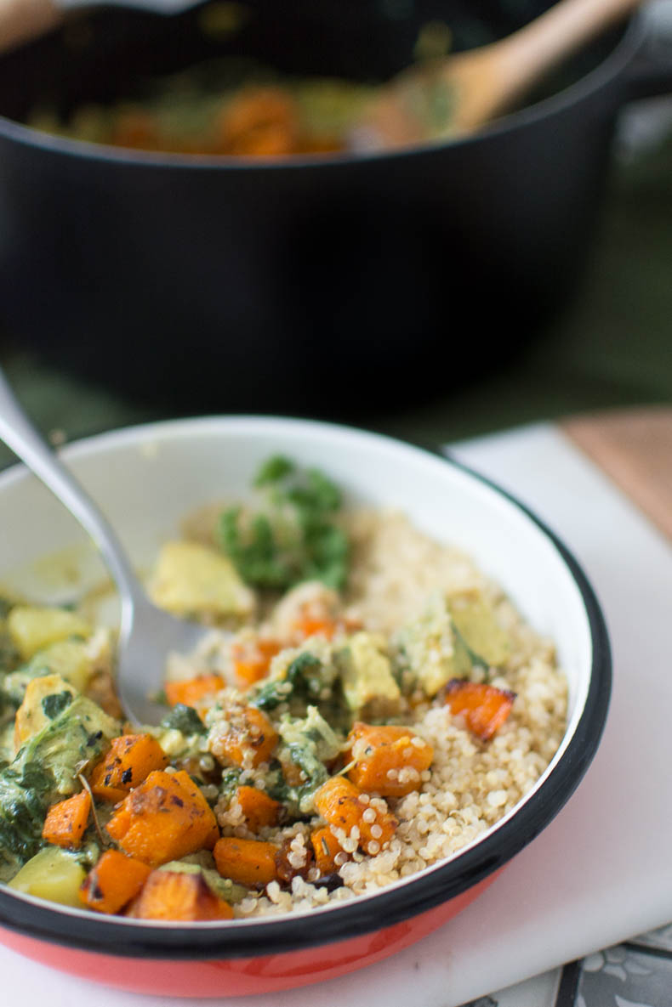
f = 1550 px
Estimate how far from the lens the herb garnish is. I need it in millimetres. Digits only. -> 531
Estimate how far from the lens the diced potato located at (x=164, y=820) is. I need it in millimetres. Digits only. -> 393
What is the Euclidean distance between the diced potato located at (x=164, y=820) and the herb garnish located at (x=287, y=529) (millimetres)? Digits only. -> 157
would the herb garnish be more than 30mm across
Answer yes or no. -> yes
